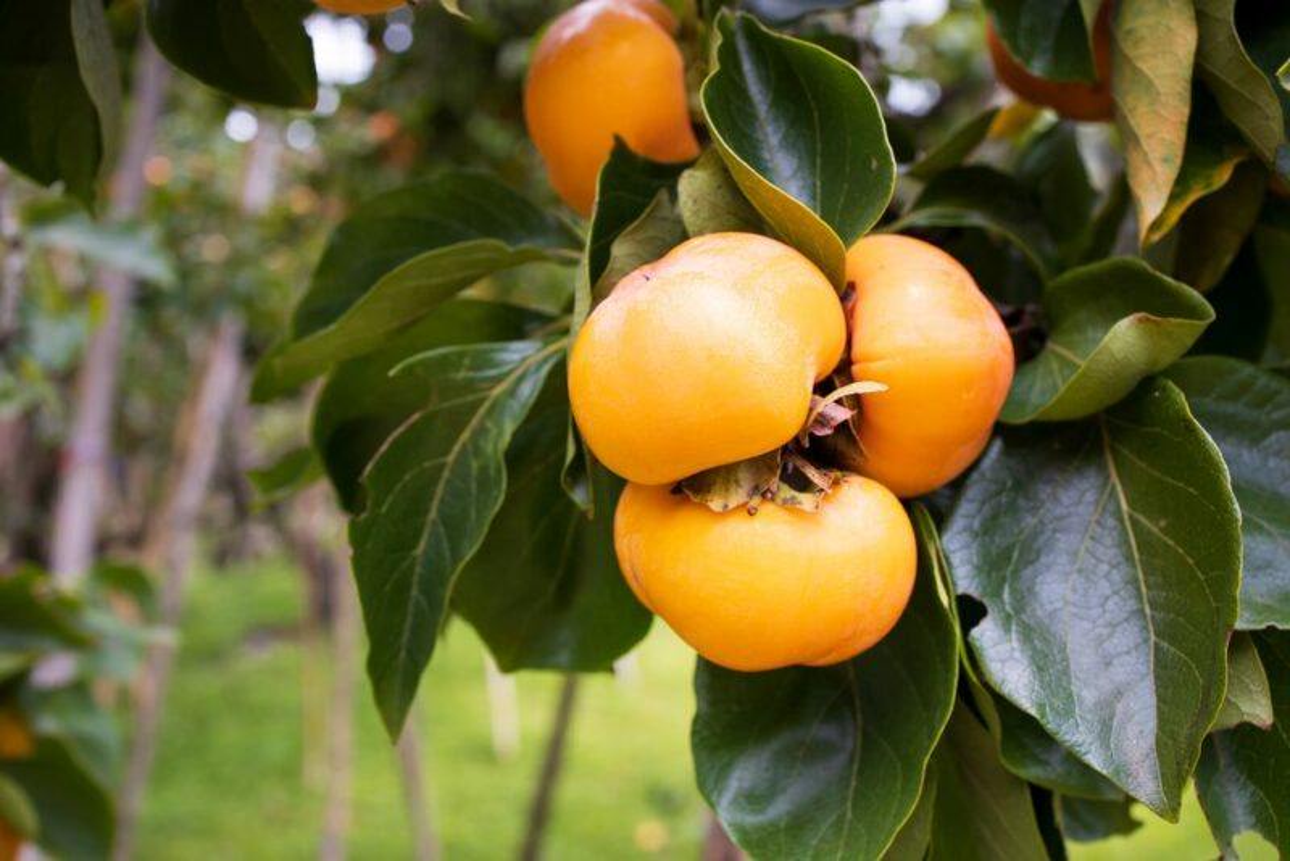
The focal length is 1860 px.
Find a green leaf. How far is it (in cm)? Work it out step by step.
Location: (1106, 584)
Edges: (1084, 423), (1136, 797)
Size in the image = sqrt((1136 - 1084)^2 + (797 - 423)^2) = 378 px
True size ≈ 9.6 cm
Distance from the camera = focal length * true size / size in the image = 1860 * 9.6 / 378 = 47.2 cm
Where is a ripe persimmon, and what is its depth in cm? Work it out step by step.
Location: (769, 573)
Edges: (618, 563), (911, 579)
Size in the image = sqrt((911 - 618)^2 + (579 - 563)^2) = 293 px
True size ≈ 7.1 cm
Distance from the camera = focal length * true size / size in the image = 1860 * 7.1 / 293 = 45.1 cm
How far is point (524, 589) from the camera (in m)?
0.576
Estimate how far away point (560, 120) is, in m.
0.542
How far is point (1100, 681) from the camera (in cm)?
46.1
